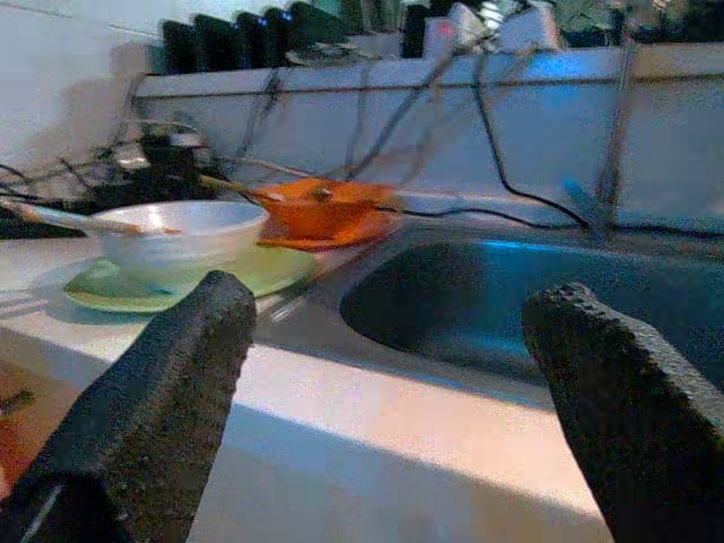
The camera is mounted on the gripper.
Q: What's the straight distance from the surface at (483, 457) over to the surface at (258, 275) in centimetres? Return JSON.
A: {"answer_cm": 28.4}
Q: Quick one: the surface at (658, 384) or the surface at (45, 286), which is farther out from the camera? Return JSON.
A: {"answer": "surface at (45, 286)"}
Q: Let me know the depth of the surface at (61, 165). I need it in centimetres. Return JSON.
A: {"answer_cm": 82.4}
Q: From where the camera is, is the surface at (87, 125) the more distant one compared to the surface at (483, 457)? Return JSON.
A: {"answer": true}
